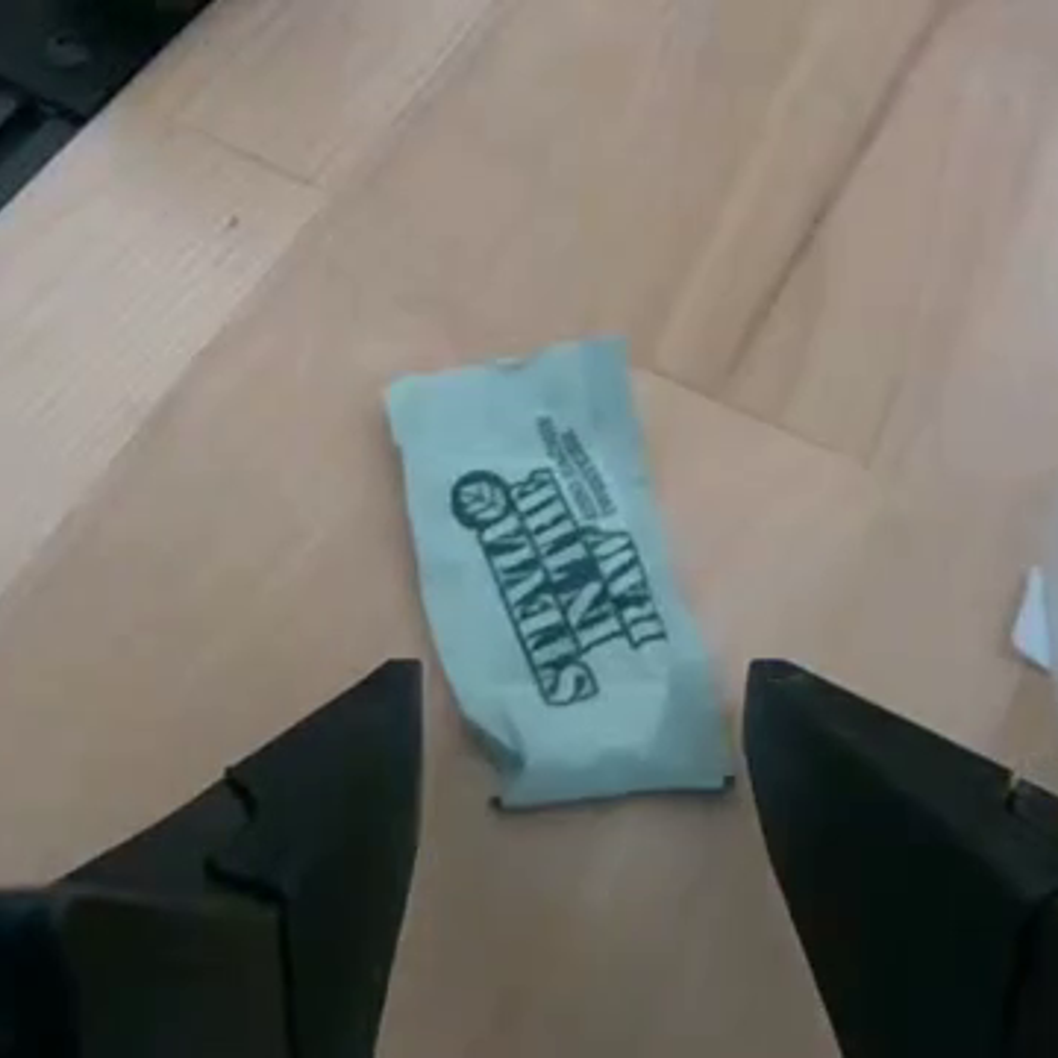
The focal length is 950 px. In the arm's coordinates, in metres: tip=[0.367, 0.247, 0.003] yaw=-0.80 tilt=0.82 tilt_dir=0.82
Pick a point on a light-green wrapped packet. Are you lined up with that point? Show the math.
Light-green wrapped packet: at (548, 574)
Spot straight below the gripper: (581, 705)
Error right in the picture ≈ -0.004 m
Error up in the picture ≈ 0.018 m
Picture right, in the arm's axes = (cos(yaw), sin(yaw)) = (cos(-0.80), sin(-0.80)) = (0.697, -0.717)
Picture up, in the arm's axes = (-sin(yaw), cos(yaw)) = (0.717, 0.697)
Move = error right × picture right + error up × picture up = -0.004 × (0.697, -0.717) + 0.018 × (0.717, 0.697) = (0.010, 0.015) m
Target = tip + move = (0.367, 0.247) + (0.010, 0.015) = (0.377, 0.262) m
Distance to move = √(0.010² + 0.015²) = 0.018 m
Lined up (within 0.02 m)? 0.018 < 0.02, so yes
